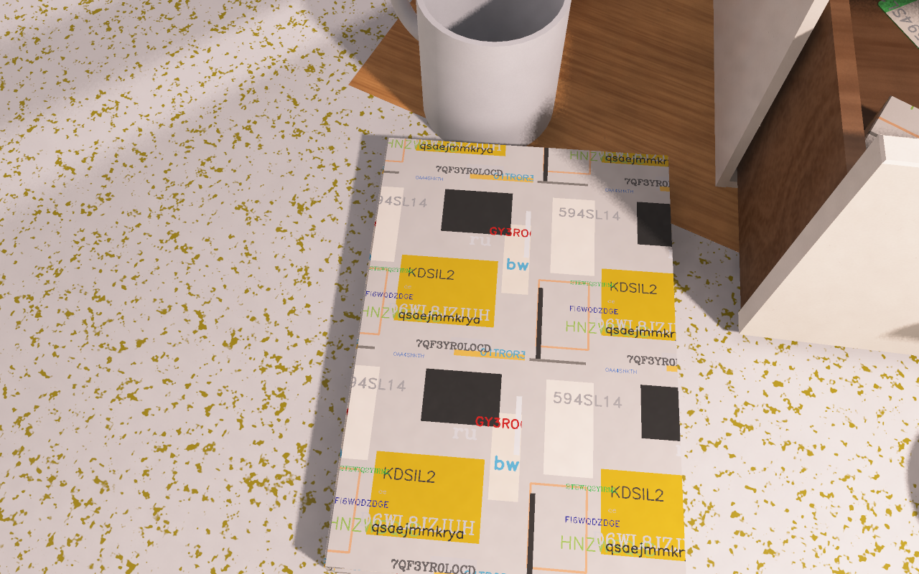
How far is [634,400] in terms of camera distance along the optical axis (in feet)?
1.19

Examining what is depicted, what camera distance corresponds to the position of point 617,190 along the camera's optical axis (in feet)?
1.35

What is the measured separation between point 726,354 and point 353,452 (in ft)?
0.63

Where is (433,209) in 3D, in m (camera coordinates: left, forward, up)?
(0.014, 0.408, 0.041)

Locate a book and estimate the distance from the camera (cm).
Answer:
[514,369], 36.9 cm

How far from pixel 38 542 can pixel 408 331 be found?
0.639 feet

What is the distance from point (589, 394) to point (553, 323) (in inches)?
1.55

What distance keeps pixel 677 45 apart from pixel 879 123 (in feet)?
0.42

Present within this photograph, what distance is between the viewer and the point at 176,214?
43.2 centimetres

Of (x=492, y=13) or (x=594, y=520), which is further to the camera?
(x=492, y=13)

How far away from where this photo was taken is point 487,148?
1.394 ft

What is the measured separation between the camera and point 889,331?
36.7 cm

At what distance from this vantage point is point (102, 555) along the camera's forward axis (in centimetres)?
35.4

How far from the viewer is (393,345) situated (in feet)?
1.23

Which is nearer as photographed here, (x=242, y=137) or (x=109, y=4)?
(x=242, y=137)

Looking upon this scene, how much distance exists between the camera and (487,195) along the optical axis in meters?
0.41

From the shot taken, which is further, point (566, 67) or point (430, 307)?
point (566, 67)

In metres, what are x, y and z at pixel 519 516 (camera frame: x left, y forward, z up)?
(-0.026, 0.340, -0.101)
